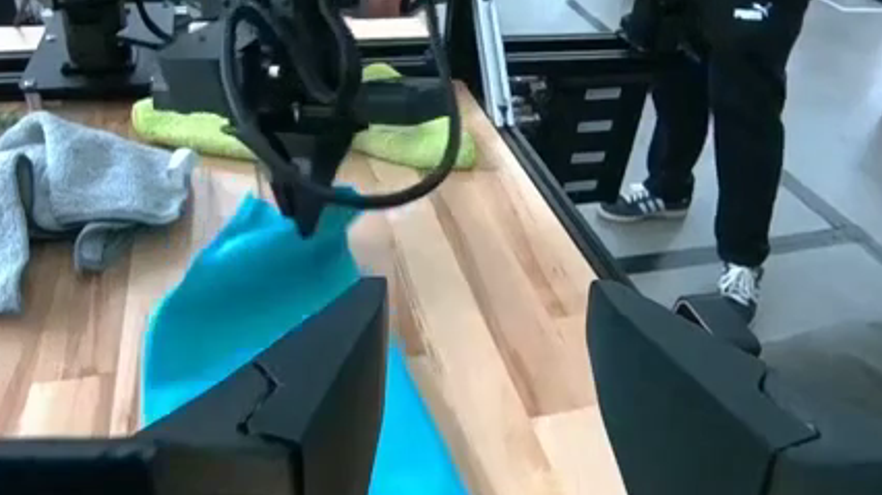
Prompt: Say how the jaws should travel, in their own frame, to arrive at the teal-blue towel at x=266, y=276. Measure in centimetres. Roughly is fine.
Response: Left 12 centimetres / down 13 centimetres / forward 27 centimetres.

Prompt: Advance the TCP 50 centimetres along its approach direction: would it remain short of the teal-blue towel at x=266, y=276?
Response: No.

